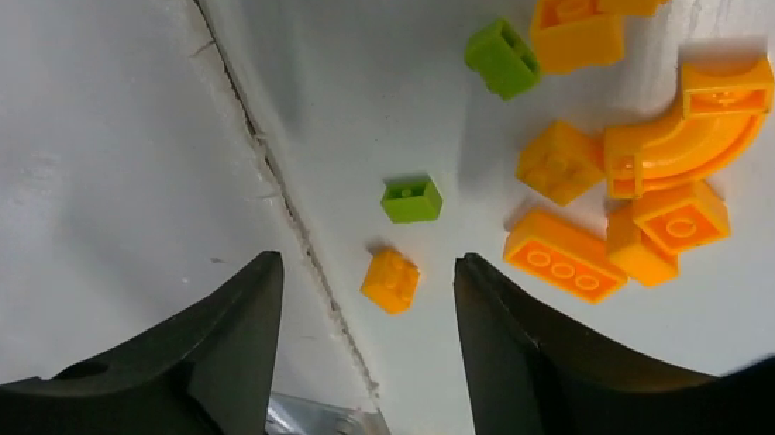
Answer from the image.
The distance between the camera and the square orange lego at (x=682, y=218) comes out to thirteen centimetres.
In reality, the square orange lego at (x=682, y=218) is two centimetres wide.
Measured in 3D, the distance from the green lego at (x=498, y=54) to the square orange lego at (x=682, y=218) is six centimetres.
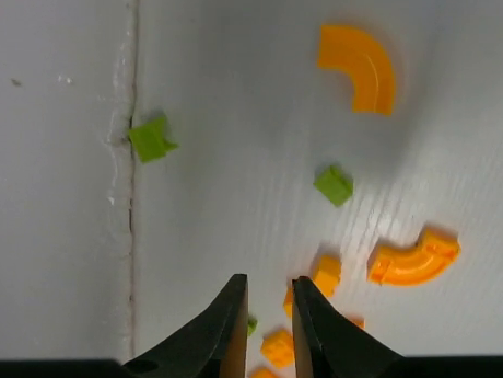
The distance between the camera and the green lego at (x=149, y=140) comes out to nineteen centimetres.
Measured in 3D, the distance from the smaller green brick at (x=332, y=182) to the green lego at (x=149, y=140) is eight centimetres.
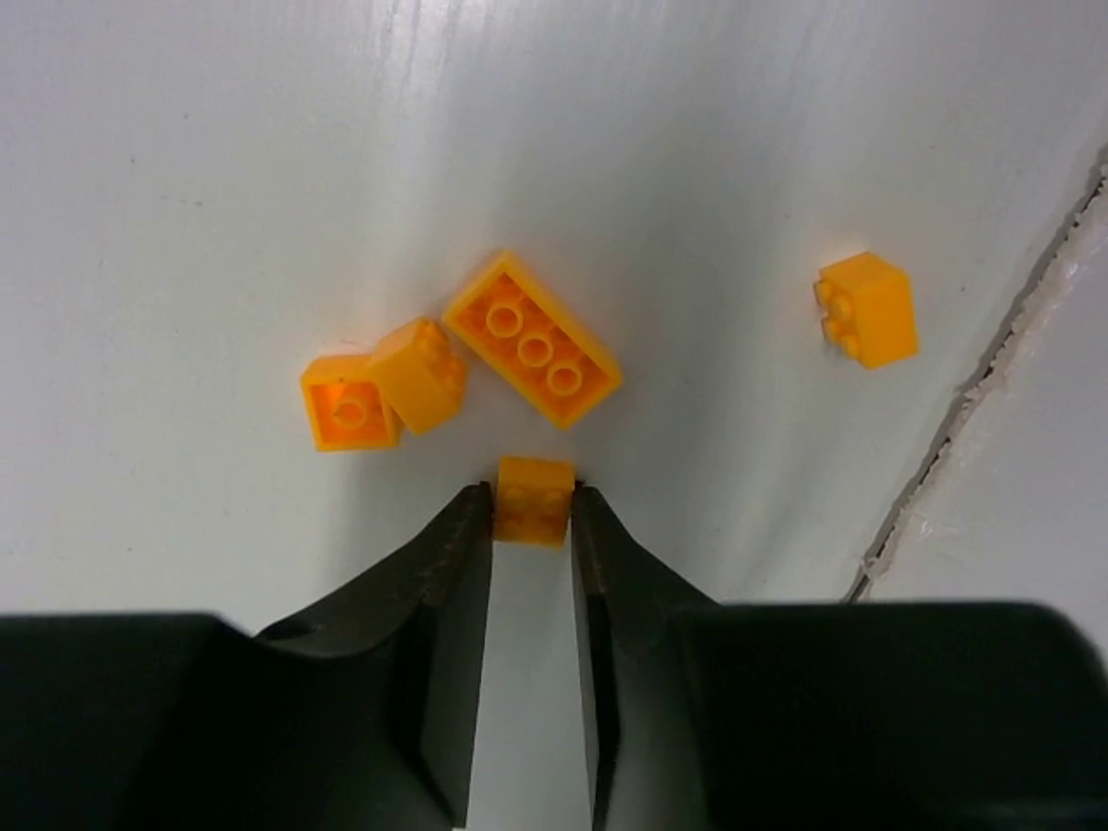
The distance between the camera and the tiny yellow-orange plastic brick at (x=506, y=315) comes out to twelve centimetres.
